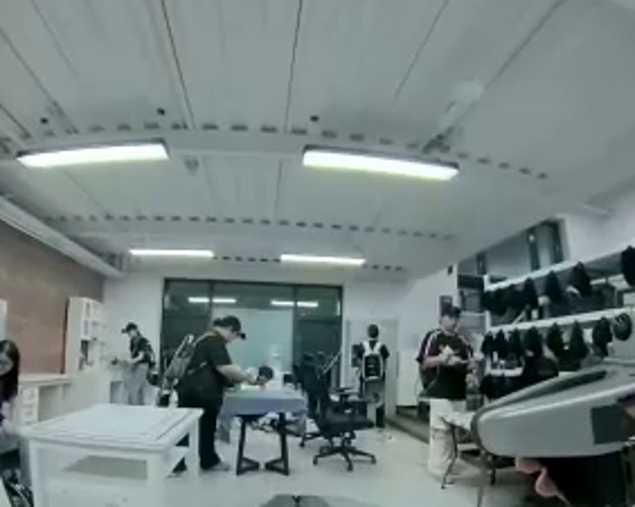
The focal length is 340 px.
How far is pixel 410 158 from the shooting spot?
263.9cm

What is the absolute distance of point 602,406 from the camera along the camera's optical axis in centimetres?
13.3

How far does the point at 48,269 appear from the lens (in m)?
4.123

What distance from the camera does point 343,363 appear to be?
4737 mm

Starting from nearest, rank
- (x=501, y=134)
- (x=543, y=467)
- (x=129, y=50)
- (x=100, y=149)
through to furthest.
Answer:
(x=543, y=467), (x=129, y=50), (x=100, y=149), (x=501, y=134)

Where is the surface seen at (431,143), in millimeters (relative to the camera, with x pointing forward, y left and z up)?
(2866, -957, 954)

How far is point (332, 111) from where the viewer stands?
8.799 ft

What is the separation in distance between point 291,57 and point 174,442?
2.304 meters

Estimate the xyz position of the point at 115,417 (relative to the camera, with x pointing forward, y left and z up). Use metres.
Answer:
(1.326, 0.966, -0.751)

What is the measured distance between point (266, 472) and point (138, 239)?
3.719m

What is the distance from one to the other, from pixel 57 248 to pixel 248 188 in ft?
10.444

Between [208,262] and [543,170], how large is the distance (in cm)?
438.1

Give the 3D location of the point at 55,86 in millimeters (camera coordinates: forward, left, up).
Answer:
(2086, 1882, 1336)

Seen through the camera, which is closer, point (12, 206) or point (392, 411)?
point (12, 206)

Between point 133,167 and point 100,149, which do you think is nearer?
point 100,149

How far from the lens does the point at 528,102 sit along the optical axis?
7.807 feet

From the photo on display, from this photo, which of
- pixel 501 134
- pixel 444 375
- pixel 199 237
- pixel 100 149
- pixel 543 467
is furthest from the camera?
pixel 199 237

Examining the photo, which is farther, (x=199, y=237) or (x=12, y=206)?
(x=199, y=237)

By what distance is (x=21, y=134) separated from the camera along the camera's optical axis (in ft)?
8.075

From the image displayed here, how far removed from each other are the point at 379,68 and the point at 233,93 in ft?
3.418

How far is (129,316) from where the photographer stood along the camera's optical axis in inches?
183.38

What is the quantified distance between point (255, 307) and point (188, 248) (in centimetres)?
129.7

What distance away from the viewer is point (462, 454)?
8.033ft
